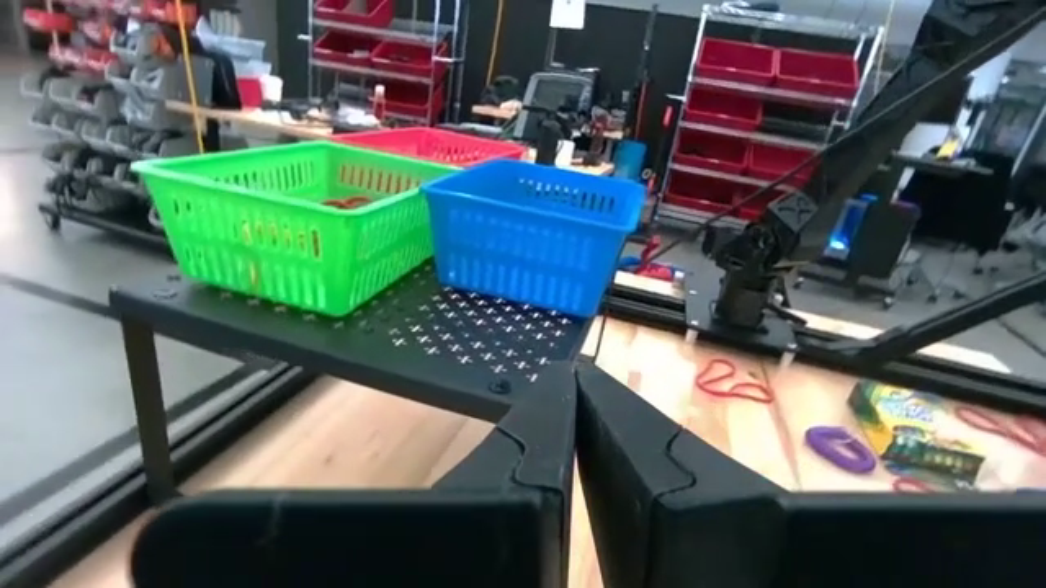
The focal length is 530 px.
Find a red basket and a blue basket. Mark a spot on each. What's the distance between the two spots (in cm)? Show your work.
Red basket: pixel (742, 62), depth ≈ 389.6 cm
Blue basket: pixel (535, 222), depth ≈ 26.2 cm
Gap across the image ≈ 233.9 cm
Depth gap = 389.6 - 26.2 = 363.4 cm
Straight-line distance = √(gap across the image² + depth gap²) = √(233.9² + 363.4²) = 432.2 cm
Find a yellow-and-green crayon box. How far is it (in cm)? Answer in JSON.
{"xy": [899, 414], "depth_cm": 47.6}
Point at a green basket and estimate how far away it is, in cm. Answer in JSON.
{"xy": [296, 252], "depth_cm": 23.1}
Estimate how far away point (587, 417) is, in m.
0.088
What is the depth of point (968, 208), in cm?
342.9
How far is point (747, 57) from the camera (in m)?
3.886
